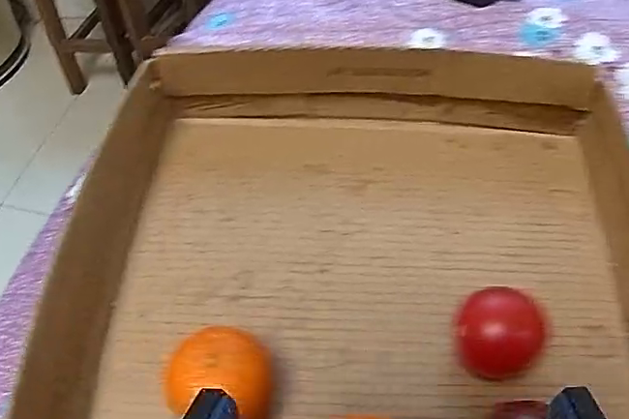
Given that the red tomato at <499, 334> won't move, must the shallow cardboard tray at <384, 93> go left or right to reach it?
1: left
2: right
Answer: 2
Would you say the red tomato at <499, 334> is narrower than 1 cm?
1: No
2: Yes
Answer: 1
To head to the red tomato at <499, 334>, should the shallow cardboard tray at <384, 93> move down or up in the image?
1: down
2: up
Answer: 1
